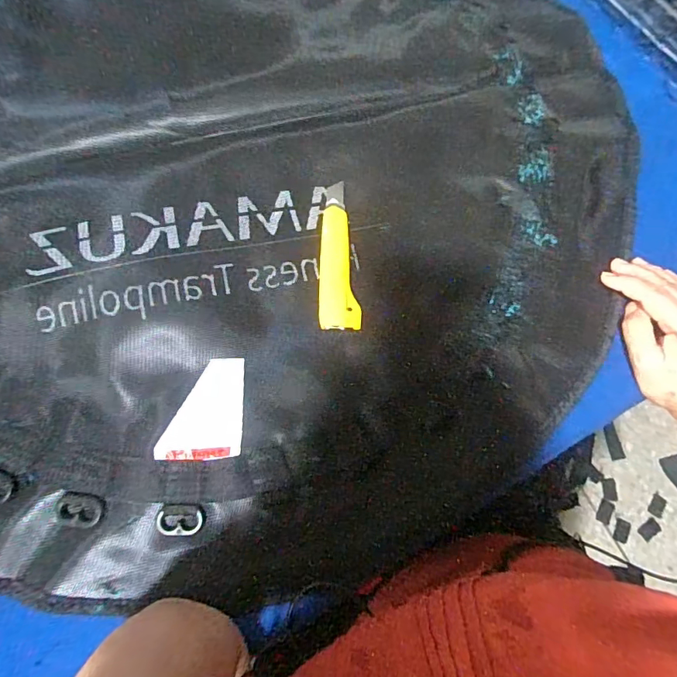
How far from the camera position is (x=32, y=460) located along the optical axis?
1.359 feet

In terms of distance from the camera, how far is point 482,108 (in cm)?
53.3

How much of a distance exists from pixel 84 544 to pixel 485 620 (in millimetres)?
331

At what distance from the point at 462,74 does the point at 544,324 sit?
0.325 m

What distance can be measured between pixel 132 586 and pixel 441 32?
68.6 centimetres

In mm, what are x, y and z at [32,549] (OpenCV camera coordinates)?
(-258, 178, 392)

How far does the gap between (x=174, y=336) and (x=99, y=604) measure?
0.233m

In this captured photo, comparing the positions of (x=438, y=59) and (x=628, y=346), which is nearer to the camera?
(x=628, y=346)

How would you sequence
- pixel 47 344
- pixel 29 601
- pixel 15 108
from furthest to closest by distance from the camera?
pixel 15 108 > pixel 47 344 > pixel 29 601

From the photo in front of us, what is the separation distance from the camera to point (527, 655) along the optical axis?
0.243 m

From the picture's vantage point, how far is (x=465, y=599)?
0.290 meters

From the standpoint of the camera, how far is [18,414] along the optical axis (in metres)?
0.428

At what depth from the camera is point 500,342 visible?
46.1 cm

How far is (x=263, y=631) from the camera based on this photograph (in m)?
0.379

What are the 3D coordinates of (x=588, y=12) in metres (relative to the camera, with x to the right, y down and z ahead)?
(0.324, -0.423, 0.603)

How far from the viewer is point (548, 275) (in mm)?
486

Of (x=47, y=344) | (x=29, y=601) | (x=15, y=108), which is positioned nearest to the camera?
(x=29, y=601)

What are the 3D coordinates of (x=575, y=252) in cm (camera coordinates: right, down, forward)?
(25.4, -9.2, 49.8)

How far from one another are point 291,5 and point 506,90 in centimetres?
29.8

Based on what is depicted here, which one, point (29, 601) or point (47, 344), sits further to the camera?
point (47, 344)

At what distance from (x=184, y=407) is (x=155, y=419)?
37 mm

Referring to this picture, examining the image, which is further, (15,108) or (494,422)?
(15,108)

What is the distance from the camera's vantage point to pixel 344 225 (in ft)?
1.569
